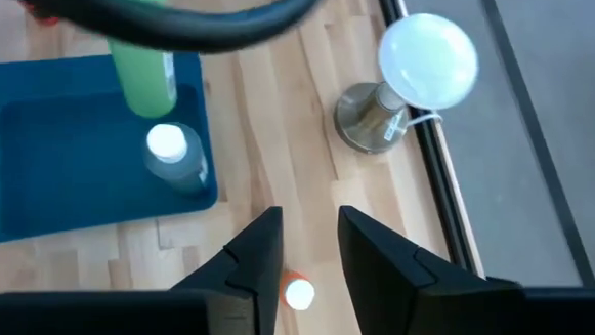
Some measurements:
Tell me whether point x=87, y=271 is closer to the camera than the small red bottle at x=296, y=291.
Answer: Nope.
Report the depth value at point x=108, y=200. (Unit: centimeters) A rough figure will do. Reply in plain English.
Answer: Point x=108, y=200 has a depth from the camera of 38 centimeters.
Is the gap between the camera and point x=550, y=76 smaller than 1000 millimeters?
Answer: Nope.
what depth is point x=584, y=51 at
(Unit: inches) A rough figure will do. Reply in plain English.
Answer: Relative to the camera, point x=584, y=51 sits at a depth of 70 inches.
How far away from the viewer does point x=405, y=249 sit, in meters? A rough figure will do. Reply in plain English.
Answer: The distance from the camera to point x=405, y=249 is 0.08 meters.
